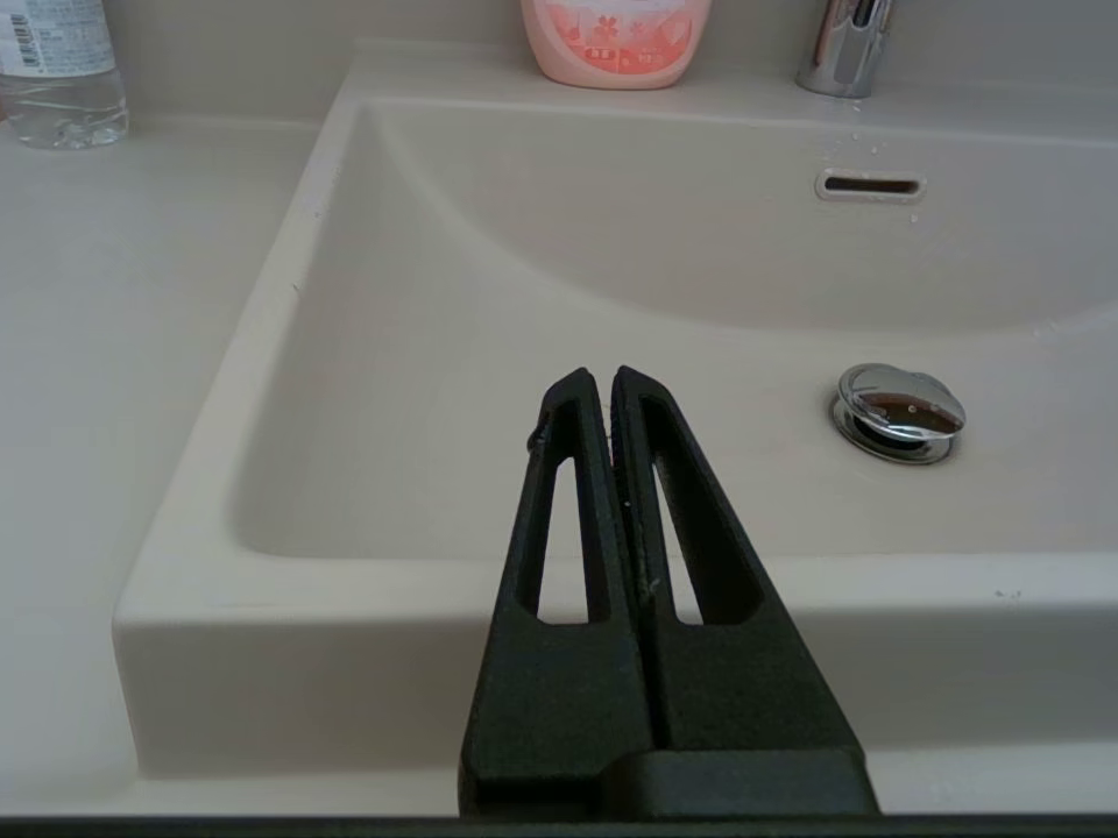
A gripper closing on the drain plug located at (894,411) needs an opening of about 0.062 metres.
